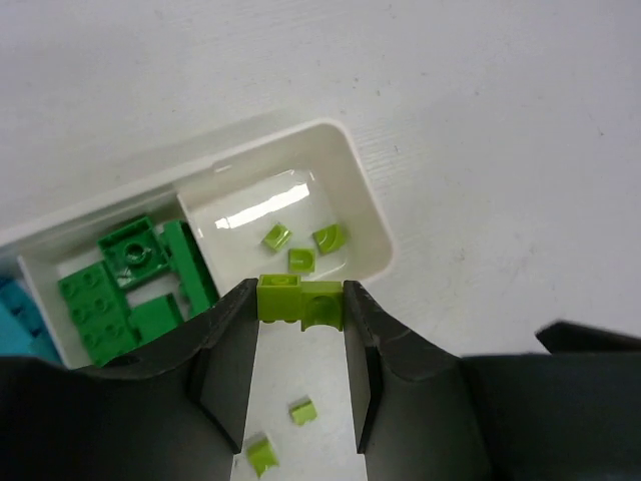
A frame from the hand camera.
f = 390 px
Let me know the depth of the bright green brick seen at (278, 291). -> 13.5 cm.
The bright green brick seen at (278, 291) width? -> 1.5 cm.
